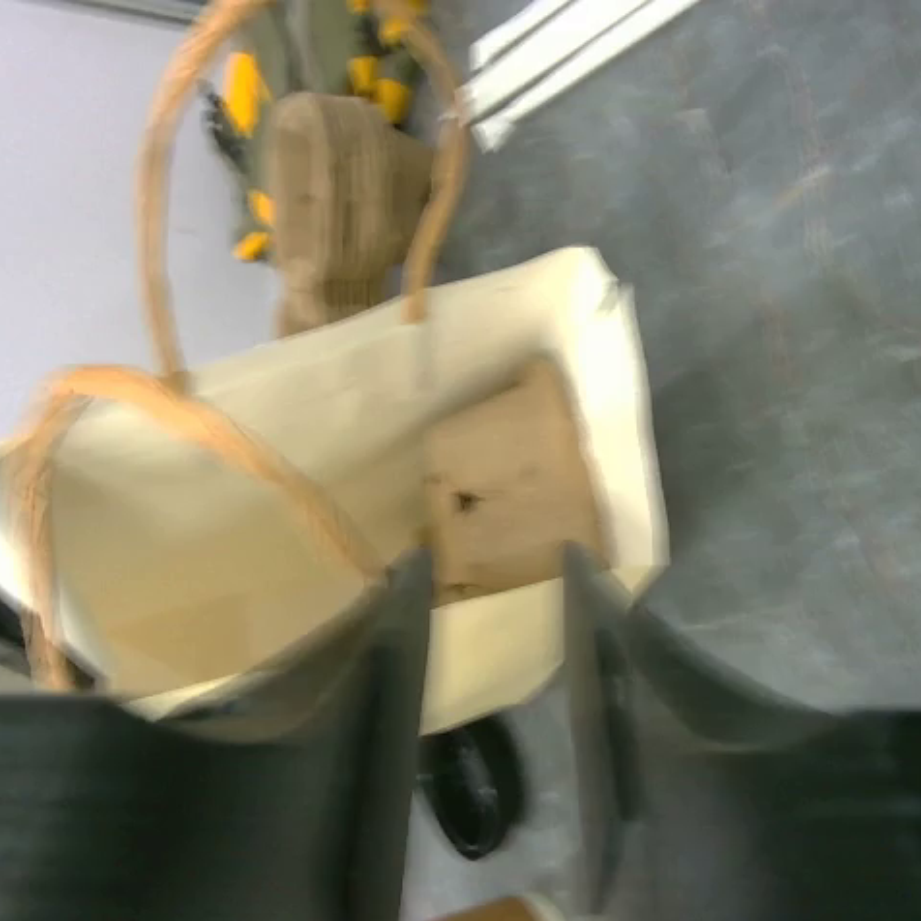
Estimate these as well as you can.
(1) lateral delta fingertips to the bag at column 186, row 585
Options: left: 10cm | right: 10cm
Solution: left: 10cm
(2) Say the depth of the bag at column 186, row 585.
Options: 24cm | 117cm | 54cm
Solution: 24cm
